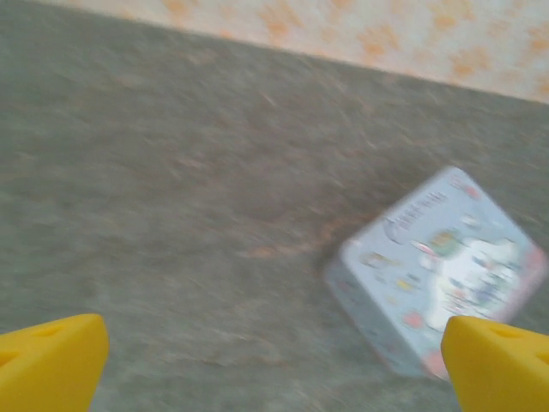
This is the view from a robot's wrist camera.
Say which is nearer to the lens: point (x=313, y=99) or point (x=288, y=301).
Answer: Point (x=288, y=301)
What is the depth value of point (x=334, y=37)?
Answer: 47.6 centimeters
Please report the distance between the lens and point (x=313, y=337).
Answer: 32.4 centimeters
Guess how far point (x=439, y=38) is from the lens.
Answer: 46.3 centimeters
